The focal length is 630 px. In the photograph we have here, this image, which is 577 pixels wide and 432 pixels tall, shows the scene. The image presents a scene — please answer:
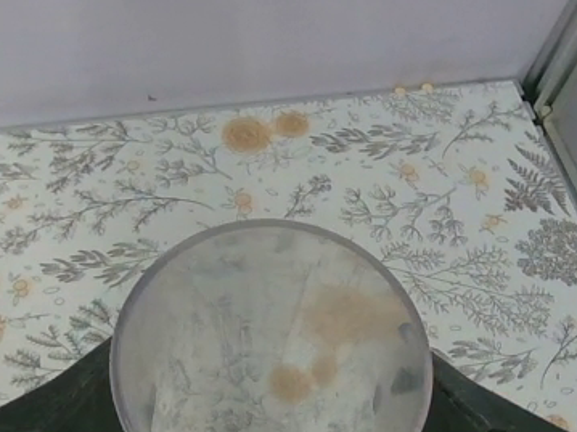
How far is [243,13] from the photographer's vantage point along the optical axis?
1.608 feet

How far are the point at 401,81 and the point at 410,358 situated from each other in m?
0.503

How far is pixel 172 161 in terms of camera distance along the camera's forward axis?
0.515 metres

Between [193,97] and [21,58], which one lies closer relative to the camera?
[21,58]

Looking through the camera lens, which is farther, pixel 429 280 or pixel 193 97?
pixel 193 97

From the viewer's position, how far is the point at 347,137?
543mm

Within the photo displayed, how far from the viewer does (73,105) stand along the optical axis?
0.529m

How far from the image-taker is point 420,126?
1.827 feet

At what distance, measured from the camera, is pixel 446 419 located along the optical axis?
0.326 ft

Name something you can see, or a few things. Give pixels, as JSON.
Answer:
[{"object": "clear wine glass", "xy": [269, 408]}]

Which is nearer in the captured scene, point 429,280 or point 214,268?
point 214,268

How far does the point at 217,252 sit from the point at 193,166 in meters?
0.405

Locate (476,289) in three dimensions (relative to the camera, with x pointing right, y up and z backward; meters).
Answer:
(0.139, -0.055, -0.470)

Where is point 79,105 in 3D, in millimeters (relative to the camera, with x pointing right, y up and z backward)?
(-175, 93, -531)

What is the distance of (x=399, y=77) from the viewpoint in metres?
0.584

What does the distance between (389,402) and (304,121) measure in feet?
1.468

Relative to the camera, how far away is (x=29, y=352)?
41.5 cm

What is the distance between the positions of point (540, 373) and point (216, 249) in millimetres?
386
